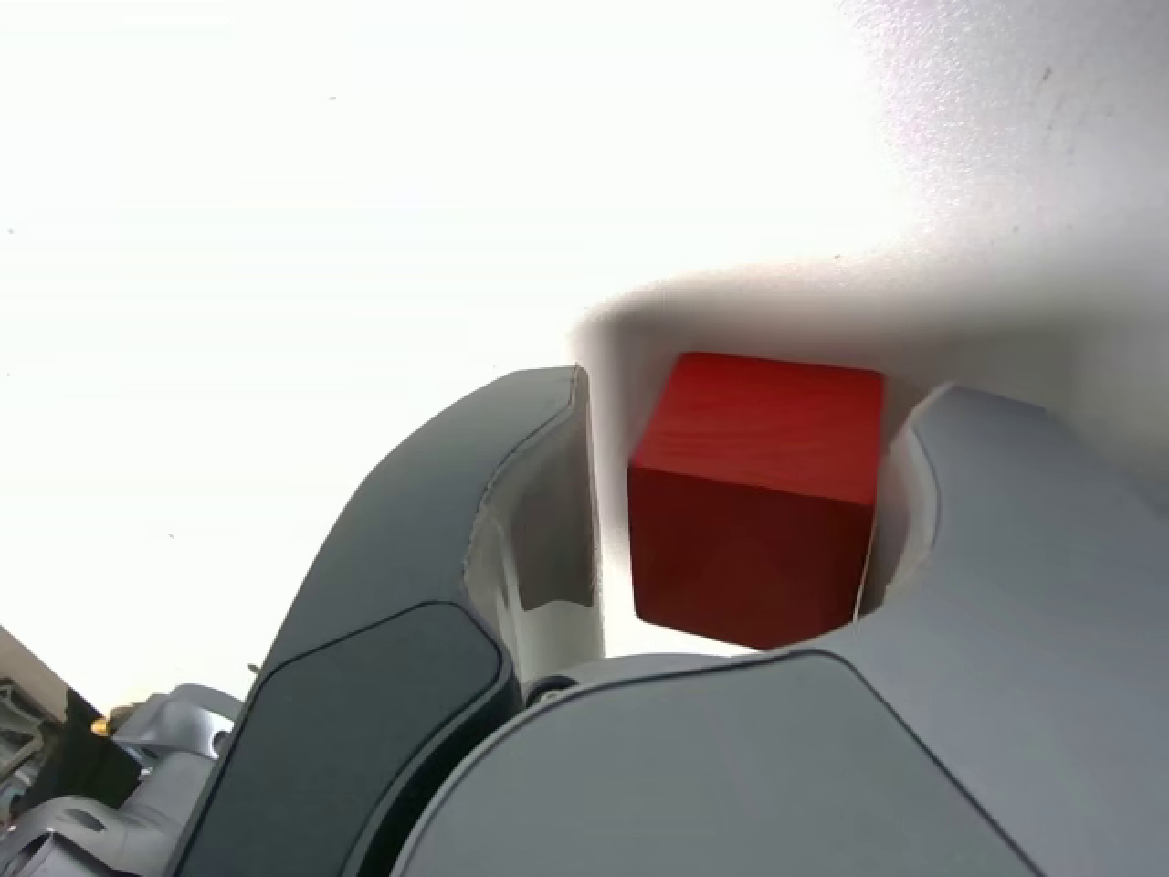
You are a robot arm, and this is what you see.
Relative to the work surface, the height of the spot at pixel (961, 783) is 94 mm.
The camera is 126 mm above the work surface.
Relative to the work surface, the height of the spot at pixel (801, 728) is 93 mm.
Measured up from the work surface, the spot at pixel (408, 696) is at 98 mm.
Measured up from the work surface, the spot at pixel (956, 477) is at 55 mm.
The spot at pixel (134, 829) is 66 mm above the work surface.
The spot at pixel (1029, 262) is 0 mm above the work surface.
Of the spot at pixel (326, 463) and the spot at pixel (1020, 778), the spot at pixel (326, 463) is lower.
